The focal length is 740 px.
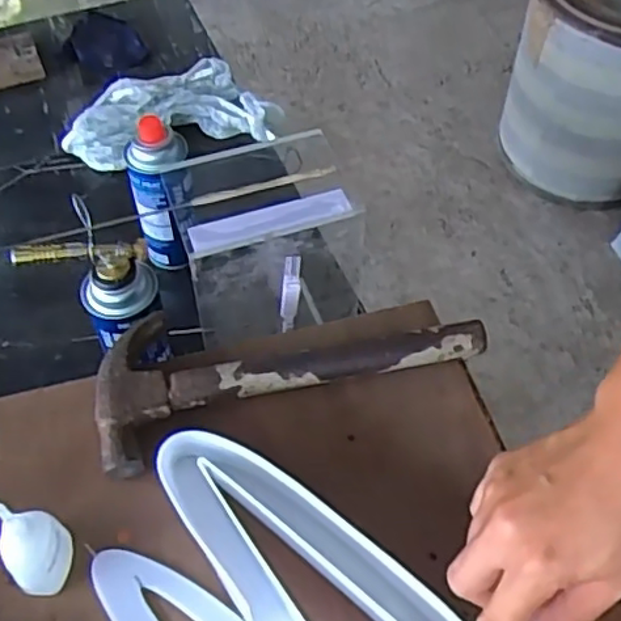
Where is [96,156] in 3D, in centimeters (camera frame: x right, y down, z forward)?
(-27.8, -20.0, 95.1)

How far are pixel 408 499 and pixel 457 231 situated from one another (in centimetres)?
123.1

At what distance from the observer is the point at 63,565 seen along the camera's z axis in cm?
48.2

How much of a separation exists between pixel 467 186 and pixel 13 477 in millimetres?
1440

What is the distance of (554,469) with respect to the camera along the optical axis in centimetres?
39.5

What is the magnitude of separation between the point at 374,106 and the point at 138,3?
2.833ft

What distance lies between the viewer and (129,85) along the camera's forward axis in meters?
0.986

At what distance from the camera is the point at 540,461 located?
404mm

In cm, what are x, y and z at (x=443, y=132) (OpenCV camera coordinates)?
(33.7, -45.0, 185.9)

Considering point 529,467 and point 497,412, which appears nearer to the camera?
point 529,467

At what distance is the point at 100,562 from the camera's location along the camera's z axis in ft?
1.615

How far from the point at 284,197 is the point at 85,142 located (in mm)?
421

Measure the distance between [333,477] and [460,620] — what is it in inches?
5.17

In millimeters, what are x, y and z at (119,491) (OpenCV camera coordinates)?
(-132, 125, 513)

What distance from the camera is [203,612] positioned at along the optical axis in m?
0.475

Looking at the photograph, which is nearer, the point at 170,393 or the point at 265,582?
the point at 265,582

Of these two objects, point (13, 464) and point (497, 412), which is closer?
point (13, 464)

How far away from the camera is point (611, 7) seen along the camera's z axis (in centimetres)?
144.8

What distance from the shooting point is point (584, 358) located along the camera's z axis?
4.806ft

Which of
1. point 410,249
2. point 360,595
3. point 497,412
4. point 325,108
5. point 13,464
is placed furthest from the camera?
point 325,108

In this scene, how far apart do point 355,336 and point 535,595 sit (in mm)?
248

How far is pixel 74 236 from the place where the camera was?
0.609m

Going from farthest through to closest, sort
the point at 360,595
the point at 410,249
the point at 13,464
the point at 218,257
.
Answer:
the point at 410,249, the point at 218,257, the point at 13,464, the point at 360,595
